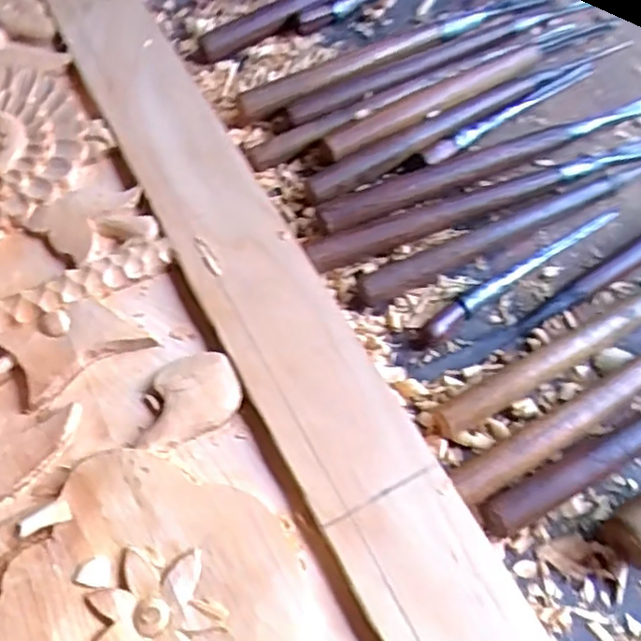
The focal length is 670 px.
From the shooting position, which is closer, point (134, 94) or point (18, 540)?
point (18, 540)

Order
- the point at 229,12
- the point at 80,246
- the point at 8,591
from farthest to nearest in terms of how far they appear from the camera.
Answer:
the point at 229,12, the point at 80,246, the point at 8,591

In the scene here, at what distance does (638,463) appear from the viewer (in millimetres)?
314

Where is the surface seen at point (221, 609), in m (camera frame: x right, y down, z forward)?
(-0.034, 0.099, 0.229)

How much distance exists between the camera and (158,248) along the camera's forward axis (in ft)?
0.99

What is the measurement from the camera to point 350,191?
376 mm

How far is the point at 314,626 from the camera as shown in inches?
9.18

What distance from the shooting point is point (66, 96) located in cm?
34.7

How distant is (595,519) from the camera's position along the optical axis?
305mm

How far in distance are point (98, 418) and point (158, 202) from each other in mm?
104

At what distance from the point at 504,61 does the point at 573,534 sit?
0.986 feet

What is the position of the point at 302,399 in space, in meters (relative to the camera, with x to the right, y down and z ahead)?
(-0.007, 0.031, 0.264)

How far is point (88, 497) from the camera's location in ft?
0.81

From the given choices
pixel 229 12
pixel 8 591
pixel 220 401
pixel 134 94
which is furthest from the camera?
pixel 229 12

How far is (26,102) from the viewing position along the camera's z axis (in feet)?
1.11

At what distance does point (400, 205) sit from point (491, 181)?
5.7 centimetres

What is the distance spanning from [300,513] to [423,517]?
0.150 feet

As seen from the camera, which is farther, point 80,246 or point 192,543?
point 80,246

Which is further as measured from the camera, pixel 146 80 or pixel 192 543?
pixel 146 80

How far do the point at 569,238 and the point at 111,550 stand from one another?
0.928 feet

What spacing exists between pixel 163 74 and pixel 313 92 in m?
0.10

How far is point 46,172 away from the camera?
1.052ft

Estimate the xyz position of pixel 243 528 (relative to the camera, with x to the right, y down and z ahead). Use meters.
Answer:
(-0.028, 0.074, 0.241)
